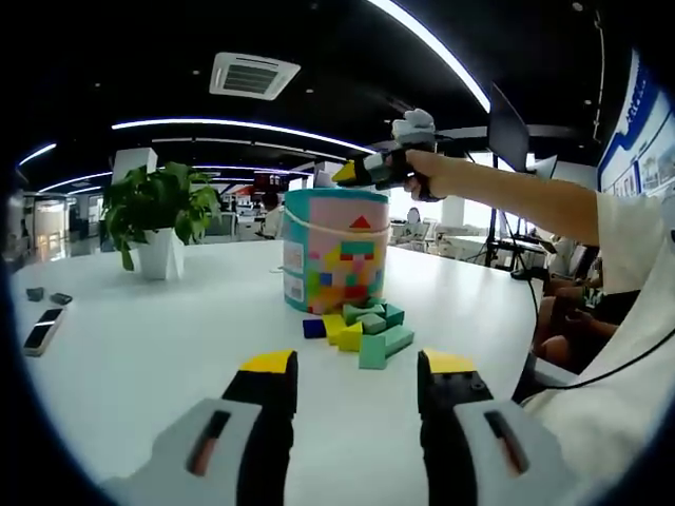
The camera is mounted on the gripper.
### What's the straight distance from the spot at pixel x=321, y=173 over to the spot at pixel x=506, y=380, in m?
3.643m

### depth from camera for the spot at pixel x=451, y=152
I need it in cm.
441.7cm

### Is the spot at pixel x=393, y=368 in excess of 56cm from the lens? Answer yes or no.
No

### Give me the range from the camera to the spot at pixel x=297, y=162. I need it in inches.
245.1in

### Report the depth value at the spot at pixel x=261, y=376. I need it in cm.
7.9cm

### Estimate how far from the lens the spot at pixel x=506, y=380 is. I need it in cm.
18.5cm

